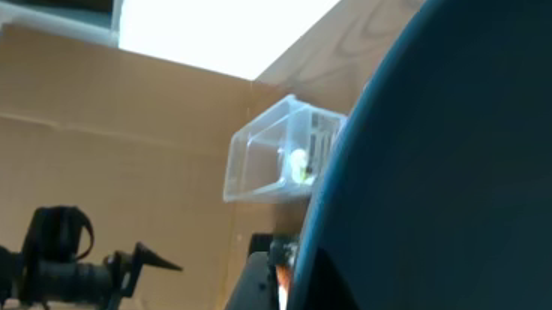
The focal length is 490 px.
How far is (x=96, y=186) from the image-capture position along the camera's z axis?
112.3 centimetres

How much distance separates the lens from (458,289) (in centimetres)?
12.8

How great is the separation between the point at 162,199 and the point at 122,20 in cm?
42.2

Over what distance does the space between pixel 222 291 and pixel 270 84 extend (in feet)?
1.643

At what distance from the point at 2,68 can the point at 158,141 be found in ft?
1.232

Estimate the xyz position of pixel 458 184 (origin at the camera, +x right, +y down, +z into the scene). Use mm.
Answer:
(47, 8, 125)

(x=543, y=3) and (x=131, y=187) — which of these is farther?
(x=131, y=187)

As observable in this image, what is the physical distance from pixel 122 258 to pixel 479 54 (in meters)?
0.685

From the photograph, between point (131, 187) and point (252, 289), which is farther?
point (131, 187)

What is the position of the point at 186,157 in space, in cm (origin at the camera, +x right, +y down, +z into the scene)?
(-21.7, 0.5, 120.7)

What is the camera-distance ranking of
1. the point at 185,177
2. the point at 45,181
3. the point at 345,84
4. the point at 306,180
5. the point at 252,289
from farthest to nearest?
1. the point at 185,177
2. the point at 45,181
3. the point at 345,84
4. the point at 306,180
5. the point at 252,289

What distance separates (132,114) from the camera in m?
1.173

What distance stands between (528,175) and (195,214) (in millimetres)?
1104

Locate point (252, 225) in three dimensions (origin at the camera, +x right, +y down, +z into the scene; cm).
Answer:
(-4.8, 14.9, 106.6)

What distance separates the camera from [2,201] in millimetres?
1059

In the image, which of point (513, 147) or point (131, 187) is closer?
point (513, 147)

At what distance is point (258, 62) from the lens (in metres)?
1.169

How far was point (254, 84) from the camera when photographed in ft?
4.178

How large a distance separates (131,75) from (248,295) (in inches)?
46.40

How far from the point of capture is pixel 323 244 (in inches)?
3.55

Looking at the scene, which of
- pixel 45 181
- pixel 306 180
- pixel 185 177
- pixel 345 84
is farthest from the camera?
pixel 185 177

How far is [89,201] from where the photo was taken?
3.666ft

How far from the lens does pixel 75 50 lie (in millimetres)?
1143
